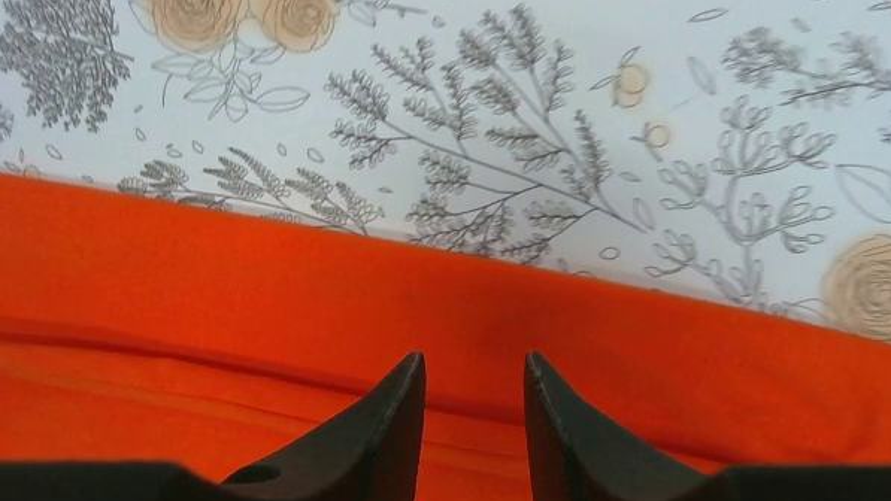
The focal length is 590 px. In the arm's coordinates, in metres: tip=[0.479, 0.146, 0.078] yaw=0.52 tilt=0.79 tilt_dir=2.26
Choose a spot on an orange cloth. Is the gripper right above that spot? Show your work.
Orange cloth: at (190, 336)
Where the gripper would land: (501, 330)
Offset right in the picture ≈ -0.120 m
Offset up in the picture ≈ -0.005 m
Picture right, in the arm's axes = (cos(yaw), sin(yaw)) = (cos(0.52), sin(0.52)) = (0.868, 0.497)
Picture up, in the arm's axes = (-sin(yaw), cos(yaw)) = (-0.497, 0.868)
Move = offset right * picture right + offset up * picture up = -0.120 * (0.868, 0.497) + (-0.005) * (-0.497, 0.868) = (-0.102, -0.064) m
Goal = tip + move = (0.479, 0.146) + (-0.102, -0.064) = (0.377, 0.082) m
Length of the move = sqrt((-0.102)^2 + (-0.064)^2) = 0.120 m
Lined up (within 0.02 m)? 0.120 >= 0.02, so no
